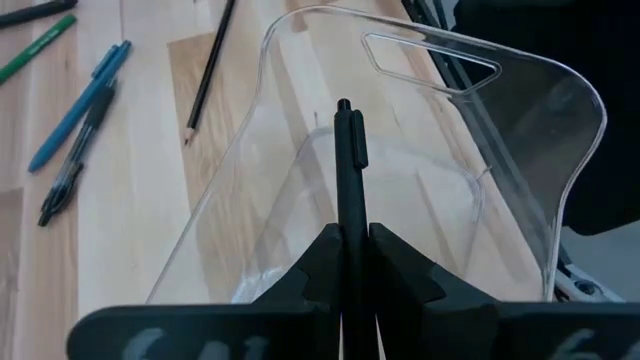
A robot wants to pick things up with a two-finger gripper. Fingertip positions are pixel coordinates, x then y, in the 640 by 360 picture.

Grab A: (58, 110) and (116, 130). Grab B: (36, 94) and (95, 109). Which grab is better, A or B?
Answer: A

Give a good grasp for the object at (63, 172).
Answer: [[57, 114], [107, 142]]

